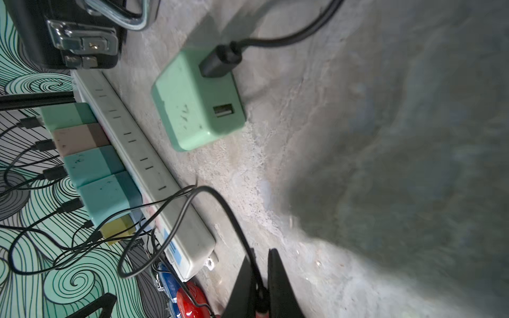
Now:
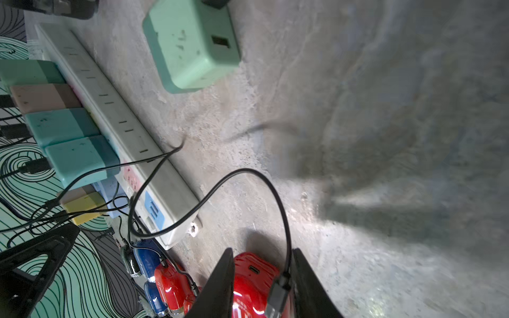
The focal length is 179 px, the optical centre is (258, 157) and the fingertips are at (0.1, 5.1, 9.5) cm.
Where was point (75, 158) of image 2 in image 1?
[103, 197]
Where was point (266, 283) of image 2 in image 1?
out of view
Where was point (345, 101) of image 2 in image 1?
[360, 181]
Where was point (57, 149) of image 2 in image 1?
[88, 189]
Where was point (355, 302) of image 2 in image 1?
out of view
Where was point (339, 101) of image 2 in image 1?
[354, 180]
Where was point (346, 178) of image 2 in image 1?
[365, 258]
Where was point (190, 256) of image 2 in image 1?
[209, 284]
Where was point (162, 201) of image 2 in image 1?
[179, 241]
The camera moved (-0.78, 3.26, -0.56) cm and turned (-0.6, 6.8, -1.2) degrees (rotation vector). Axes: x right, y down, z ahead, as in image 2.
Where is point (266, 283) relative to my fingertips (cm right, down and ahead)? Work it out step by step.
Same point in image 1: out of view, so can't triangulate
Depth ≈ 12.6 cm
Right of the camera ≈ 0.5 cm
Down from the camera ≈ 8.3 cm
Offset = (right, down, depth) - fingertips = (0.5, 8.3, 12.6) - (0.1, 5.1, 9.5) = (0.4, 3.2, 3.1) cm
Between the fingers? no
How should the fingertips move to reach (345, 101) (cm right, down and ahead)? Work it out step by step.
Same point in image 1: (360, 181)
Lens distortion: small
Without the rotation = (360, 181) rotated by (0.6, -6.8, 1.2) degrees = (333, 180)
Shift in y = 180 - 101 = 79 px
Pixels from centre = 180 - 157 = 23 px
Depth = (focal length · move down - pixels from centre · move ahead) / shift = (179 · 3.26 - 23 · (-0.56)) / 79 = (583.54 - (-12.88)) / 79 = 596.42 / 79 = 7.5 cm
Right of the camera ≈ 3.6 cm
Down from the camera ≈ -2.2 cm
Offset = (right, down, depth) - fingertips = (3.6, -2.2, 7.5) - (0.1, 5.1, 9.5) = (3.5, -7.3, -2.0) cm
Between the fingers? no
